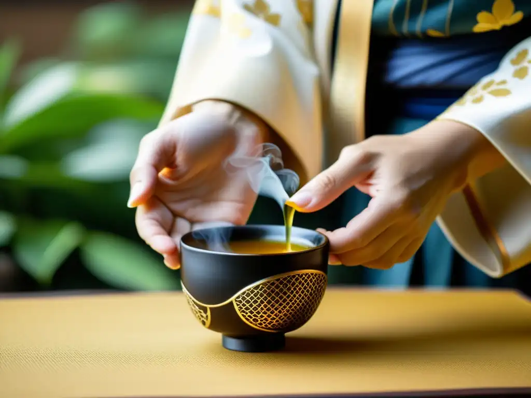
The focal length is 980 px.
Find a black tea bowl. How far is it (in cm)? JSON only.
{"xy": [252, 284], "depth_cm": 64.3}
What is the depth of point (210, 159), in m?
0.779
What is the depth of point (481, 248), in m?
0.827
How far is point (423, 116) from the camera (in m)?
0.846
